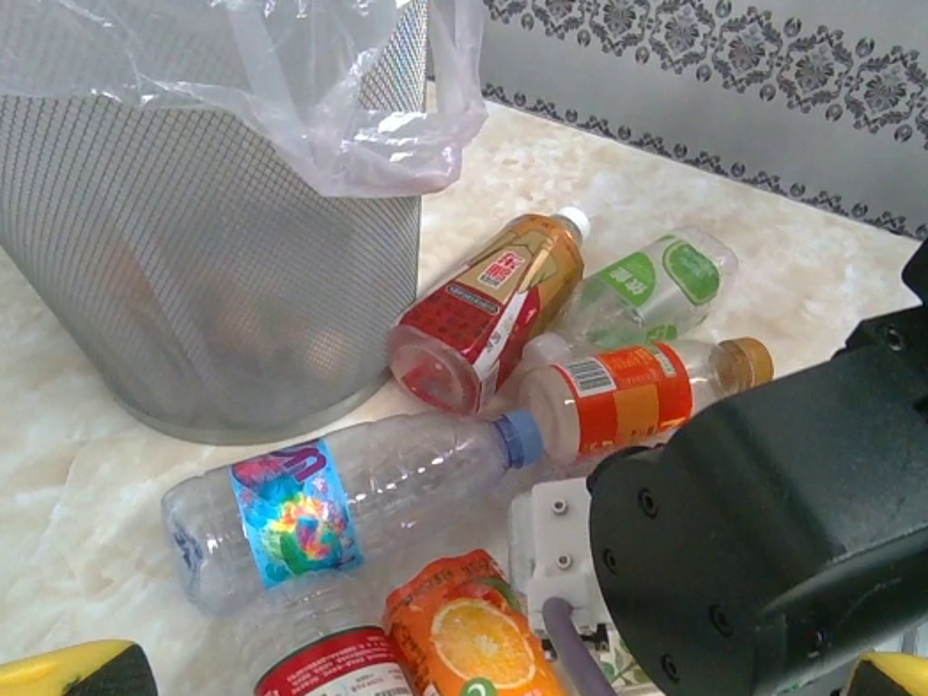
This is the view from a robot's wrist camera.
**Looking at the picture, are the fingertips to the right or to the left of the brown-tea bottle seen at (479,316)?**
Right.

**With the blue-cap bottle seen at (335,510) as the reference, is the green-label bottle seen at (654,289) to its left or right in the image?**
Right.

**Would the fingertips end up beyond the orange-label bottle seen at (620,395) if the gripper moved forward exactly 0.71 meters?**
Yes.

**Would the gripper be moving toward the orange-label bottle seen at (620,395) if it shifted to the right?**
Yes.

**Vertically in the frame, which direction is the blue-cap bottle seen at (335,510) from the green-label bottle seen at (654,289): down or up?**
Down.

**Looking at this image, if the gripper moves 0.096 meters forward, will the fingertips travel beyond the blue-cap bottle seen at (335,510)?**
No.

